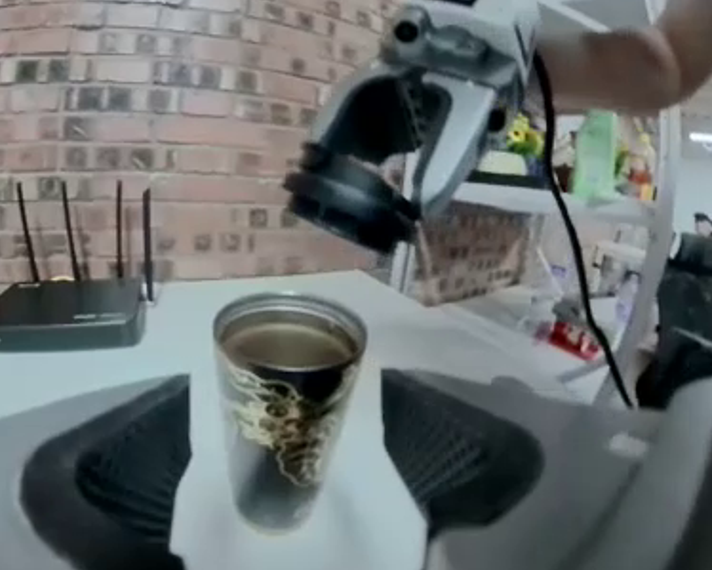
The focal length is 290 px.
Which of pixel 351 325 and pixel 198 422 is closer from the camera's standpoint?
pixel 351 325

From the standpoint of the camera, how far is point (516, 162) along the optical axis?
0.655m

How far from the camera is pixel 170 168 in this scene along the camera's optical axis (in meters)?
0.450

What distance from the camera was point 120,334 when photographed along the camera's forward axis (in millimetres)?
300

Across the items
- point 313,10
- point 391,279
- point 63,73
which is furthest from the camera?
point 391,279

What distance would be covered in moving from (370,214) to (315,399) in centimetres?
8.8

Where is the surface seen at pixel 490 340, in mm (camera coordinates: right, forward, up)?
(377, 825, -159)

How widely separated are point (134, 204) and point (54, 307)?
263 mm

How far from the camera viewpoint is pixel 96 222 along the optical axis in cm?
39.6

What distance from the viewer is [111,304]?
321 millimetres

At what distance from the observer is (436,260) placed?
1.016 m

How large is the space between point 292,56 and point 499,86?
1.909 feet

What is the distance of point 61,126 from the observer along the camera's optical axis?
0.290 metres

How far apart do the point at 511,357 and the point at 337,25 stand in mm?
793

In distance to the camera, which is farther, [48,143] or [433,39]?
[48,143]

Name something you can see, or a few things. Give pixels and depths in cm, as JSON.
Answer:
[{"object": "cup", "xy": [288, 418], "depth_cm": 12.6}]

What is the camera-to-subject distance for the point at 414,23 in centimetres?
14.0

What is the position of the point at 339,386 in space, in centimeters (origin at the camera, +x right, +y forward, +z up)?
(-0.6, 13.2, -4.6)
